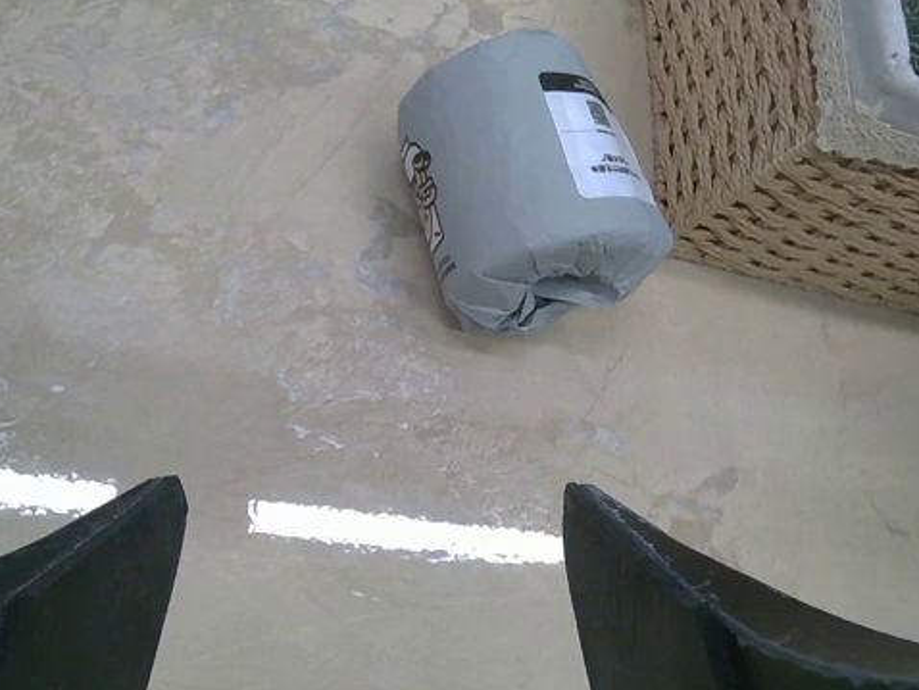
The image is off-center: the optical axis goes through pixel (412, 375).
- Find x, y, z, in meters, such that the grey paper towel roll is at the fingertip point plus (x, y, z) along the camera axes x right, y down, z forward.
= [0.067, -0.092, 0.187]
